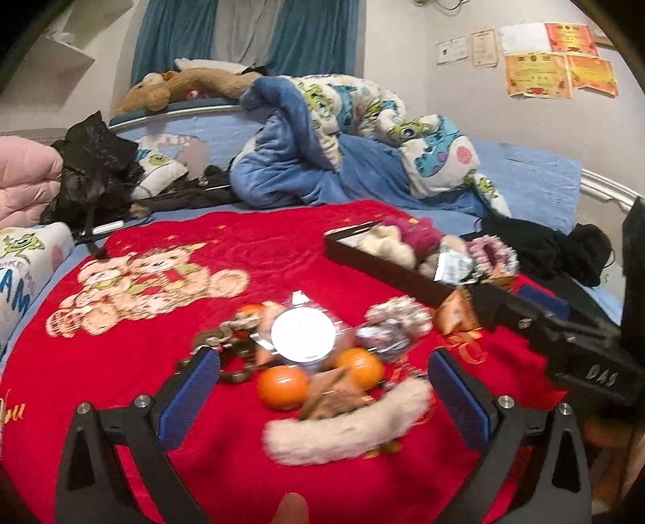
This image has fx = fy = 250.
Tell me the distance from the viewpoint to point x=430, y=267. ~33.7 centimetres.
is point x=266, y=194 closer than 190 centimetres to the camera
Reply YES or NO. YES.
Range to point x=480, y=120? ~89.6 centimetres.
Pick the nearer of point x=428, y=173 and point x=244, y=359. Point x=244, y=359.
Which is nearer in depth, point x=463, y=428 or point x=391, y=404? Point x=463, y=428.
I need the actual distance from point x=463, y=428 to point x=430, y=267, not the on-screen one. ~29.9 centimetres.
